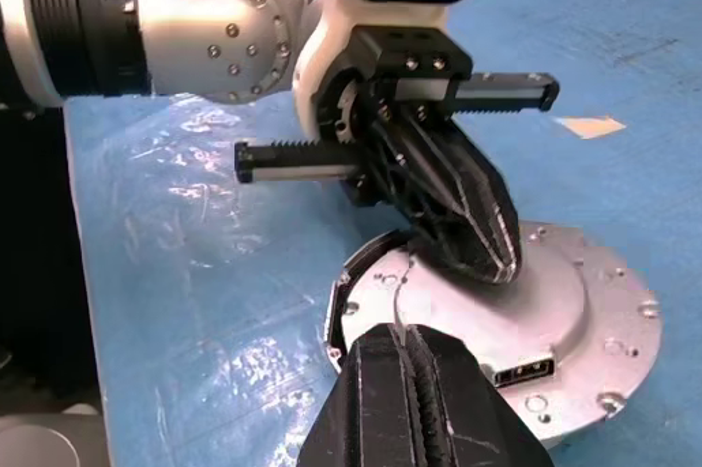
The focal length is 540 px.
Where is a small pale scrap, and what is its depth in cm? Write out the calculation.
Location: (586, 127)
Endpoints: (567, 128), (625, 126)
Span in pixels = √((625 − 567)² + (128 − 126)²) = 58 px
Actual span ≈ 3.1 cm
Depth = focal length × actual span ÷ span in pixels = 540 × 3.1 ÷ 58 = 28.9 cm
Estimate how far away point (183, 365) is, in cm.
23.4
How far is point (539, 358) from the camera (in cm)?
14.3
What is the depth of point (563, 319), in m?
0.15
